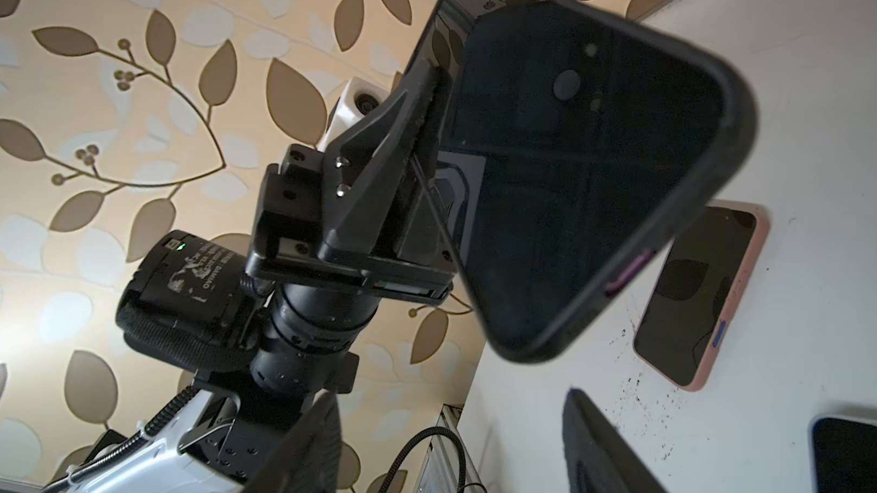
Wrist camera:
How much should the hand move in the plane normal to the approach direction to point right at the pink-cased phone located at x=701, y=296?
21.7 centimeters to the right / 12.3 centimeters down
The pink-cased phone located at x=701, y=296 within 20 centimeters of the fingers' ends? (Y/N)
N
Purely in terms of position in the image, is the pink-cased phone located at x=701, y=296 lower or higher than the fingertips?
higher
